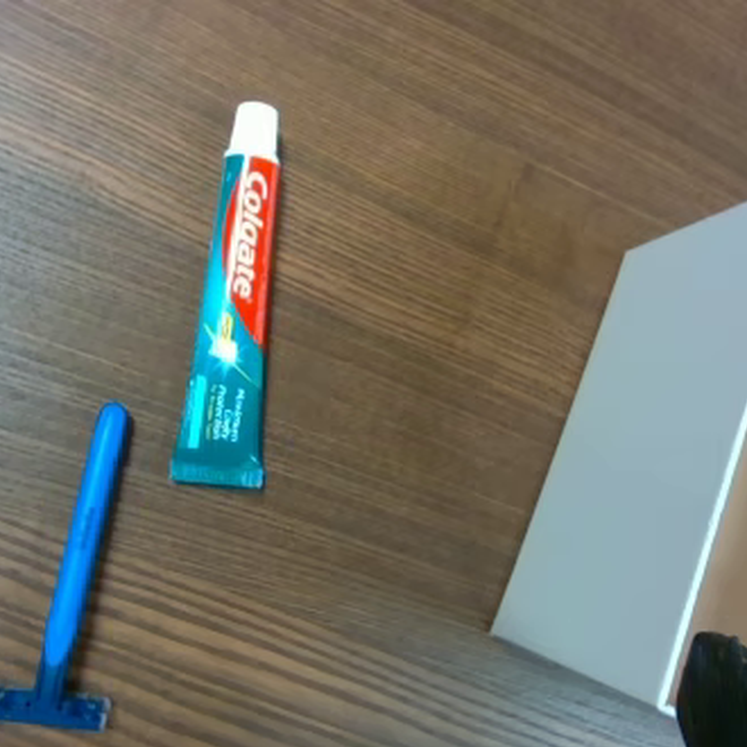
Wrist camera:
The separation between the fingertips and the toothpaste at column 218, row 460 measures 0.181 m.
